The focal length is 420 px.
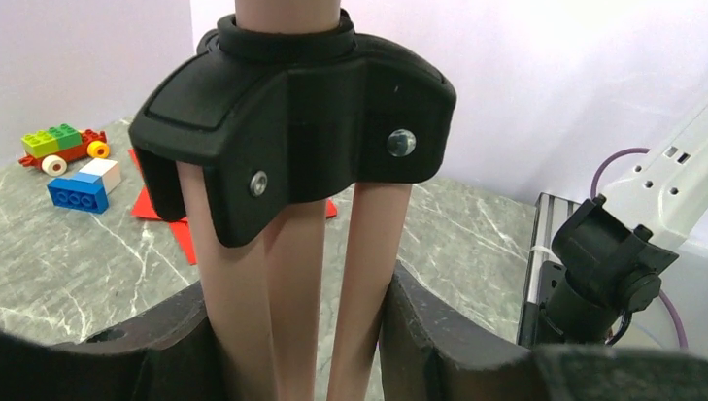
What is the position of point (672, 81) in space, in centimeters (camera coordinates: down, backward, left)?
(-15.4, -55.9, -41.0)

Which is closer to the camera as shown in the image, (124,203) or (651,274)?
(651,274)

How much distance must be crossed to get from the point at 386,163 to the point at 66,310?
433mm

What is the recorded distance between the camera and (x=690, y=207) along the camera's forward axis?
0.349 meters

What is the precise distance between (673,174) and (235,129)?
1.307 ft

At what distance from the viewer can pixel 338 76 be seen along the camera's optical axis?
0.075 meters

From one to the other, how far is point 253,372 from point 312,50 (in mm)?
69

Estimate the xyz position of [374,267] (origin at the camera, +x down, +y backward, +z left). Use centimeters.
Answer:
(1.7, -10.7, -0.5)

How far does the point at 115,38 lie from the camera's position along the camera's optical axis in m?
0.667

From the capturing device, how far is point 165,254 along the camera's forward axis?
0.471m

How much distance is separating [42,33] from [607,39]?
0.765 meters

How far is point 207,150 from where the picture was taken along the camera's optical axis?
61 millimetres

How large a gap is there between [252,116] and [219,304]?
38 millimetres

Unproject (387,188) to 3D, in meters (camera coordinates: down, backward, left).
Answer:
(-0.003, -0.095, -0.007)

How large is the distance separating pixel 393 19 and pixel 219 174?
25.98 inches

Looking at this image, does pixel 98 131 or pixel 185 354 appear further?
pixel 98 131

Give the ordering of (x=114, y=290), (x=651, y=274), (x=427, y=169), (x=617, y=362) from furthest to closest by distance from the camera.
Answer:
(x=114, y=290) > (x=651, y=274) > (x=427, y=169) > (x=617, y=362)

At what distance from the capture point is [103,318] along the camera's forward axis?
15.34 inches

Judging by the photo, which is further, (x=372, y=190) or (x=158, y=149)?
(x=372, y=190)

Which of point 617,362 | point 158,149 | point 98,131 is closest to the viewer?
point 617,362

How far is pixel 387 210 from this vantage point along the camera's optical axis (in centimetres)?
9.8

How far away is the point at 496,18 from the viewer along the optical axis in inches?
23.70

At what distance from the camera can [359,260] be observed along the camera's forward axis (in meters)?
0.106
